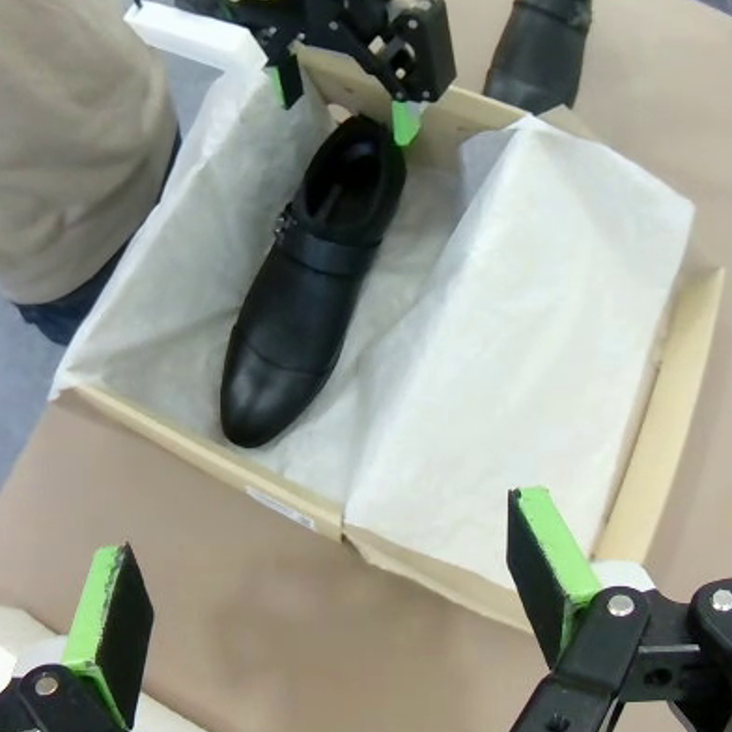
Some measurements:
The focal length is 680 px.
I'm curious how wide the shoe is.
Best guess: 7.5 centimetres.
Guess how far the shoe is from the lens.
Close to 48.7 centimetres.
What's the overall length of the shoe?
It's about 26.8 centimetres long.
